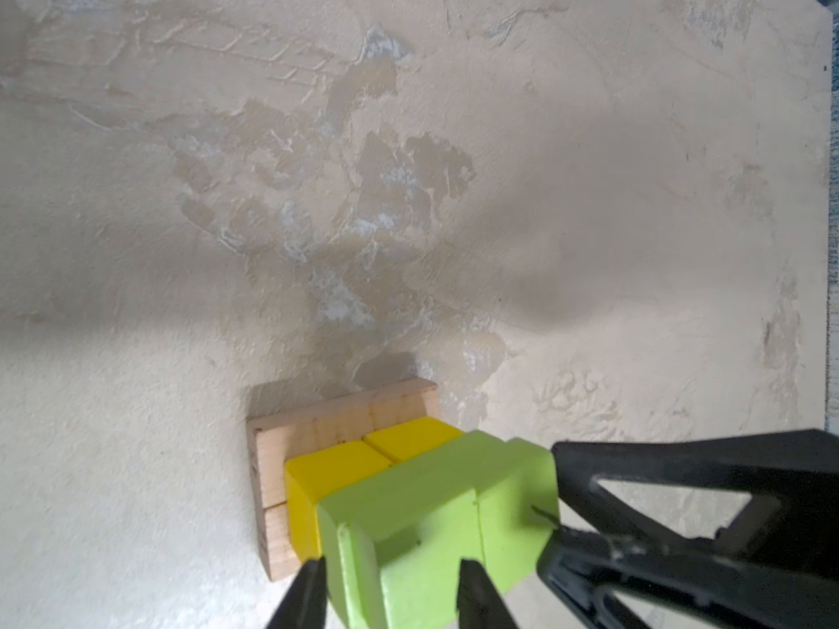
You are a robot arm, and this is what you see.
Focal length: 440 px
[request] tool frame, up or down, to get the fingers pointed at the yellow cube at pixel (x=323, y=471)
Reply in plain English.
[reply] Go down.
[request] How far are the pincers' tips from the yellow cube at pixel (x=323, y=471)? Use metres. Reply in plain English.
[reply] 0.051 metres away.
